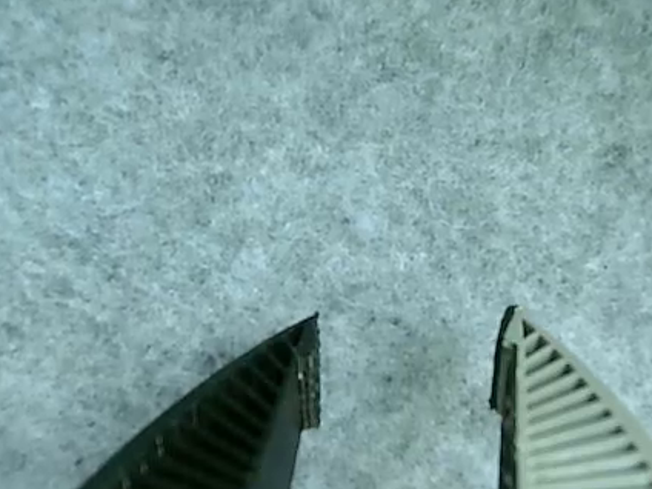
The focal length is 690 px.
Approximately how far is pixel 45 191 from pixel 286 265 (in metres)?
0.043

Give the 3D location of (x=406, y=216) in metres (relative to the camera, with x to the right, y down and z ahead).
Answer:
(0.015, -0.005, 0.130)

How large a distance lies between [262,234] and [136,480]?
2.00 inches

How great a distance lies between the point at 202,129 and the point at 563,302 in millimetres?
77

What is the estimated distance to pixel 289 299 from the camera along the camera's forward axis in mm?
130

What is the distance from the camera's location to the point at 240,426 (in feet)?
0.341

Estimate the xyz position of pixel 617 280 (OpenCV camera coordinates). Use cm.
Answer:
(5.9, 0.7, 13.8)

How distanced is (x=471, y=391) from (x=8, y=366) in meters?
0.086

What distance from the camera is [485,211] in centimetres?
13.2

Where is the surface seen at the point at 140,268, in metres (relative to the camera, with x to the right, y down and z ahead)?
(-0.033, 0.004, 0.125)

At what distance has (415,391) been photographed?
0.136 m

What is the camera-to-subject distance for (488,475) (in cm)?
14.2

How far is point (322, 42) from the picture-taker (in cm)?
12.3

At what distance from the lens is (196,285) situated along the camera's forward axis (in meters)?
0.127

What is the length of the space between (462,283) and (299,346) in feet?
0.117

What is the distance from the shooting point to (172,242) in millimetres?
125

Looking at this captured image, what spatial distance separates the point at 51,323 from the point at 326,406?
52 millimetres

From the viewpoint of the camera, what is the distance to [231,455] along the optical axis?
0.097m
